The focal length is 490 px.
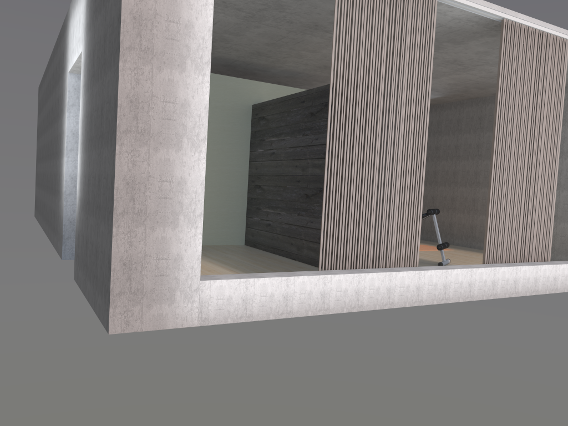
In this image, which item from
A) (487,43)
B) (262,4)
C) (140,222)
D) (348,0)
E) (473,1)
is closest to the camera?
(140,222)

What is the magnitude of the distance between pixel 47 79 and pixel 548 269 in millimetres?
7985

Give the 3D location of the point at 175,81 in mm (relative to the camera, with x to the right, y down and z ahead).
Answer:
(-688, -836, 3121)

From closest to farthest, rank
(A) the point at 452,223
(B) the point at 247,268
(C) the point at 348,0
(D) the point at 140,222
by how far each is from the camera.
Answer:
(D) the point at 140,222 < (C) the point at 348,0 < (B) the point at 247,268 < (A) the point at 452,223

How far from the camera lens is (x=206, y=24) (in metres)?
3.19

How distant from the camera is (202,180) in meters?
3.26

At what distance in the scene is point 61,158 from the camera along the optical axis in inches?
231

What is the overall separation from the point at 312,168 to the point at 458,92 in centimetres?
414

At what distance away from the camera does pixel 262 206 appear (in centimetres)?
711

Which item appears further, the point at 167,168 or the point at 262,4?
the point at 262,4

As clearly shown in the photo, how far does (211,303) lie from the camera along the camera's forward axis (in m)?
3.36

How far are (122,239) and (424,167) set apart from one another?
2.79m

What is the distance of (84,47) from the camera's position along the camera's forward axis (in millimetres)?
4332

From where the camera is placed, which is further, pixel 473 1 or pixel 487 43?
pixel 487 43

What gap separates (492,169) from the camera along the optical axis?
16.4 feet

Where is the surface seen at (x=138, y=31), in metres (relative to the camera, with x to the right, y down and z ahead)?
(-0.88, -1.10, 2.99)

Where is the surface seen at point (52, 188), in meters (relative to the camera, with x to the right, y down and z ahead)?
(-3.23, -0.34, 6.87)

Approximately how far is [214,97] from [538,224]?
180 inches

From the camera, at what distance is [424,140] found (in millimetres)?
4493

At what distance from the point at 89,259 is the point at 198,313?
1075 mm

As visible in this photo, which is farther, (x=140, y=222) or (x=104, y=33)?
(x=104, y=33)

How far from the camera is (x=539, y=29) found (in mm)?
5172

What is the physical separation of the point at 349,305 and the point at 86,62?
3.03 metres
